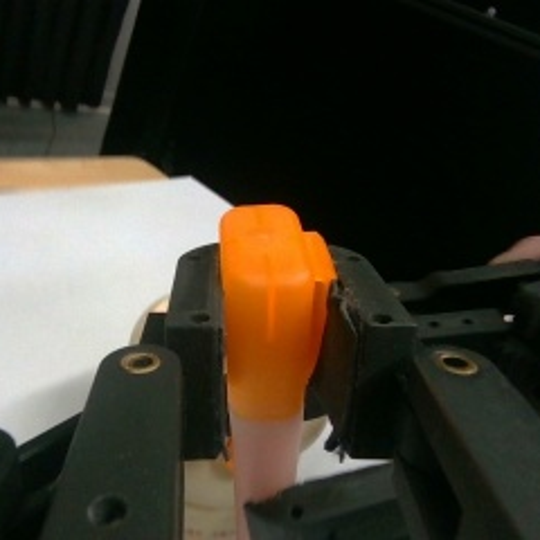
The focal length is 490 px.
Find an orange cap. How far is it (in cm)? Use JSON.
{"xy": [277, 268], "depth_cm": 9.2}
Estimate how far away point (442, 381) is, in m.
0.066
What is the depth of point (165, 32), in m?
1.359
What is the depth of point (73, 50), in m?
2.282
